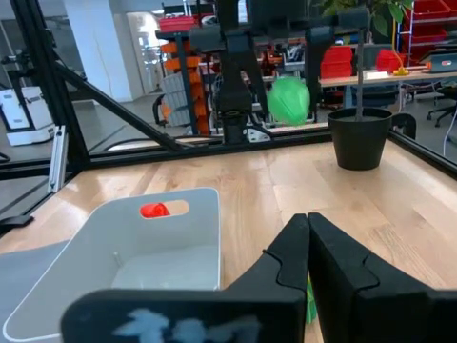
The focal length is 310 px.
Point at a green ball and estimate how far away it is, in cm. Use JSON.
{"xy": [289, 94], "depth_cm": 31.6}
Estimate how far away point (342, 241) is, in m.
0.080
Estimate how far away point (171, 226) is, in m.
0.378
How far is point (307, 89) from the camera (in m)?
0.329
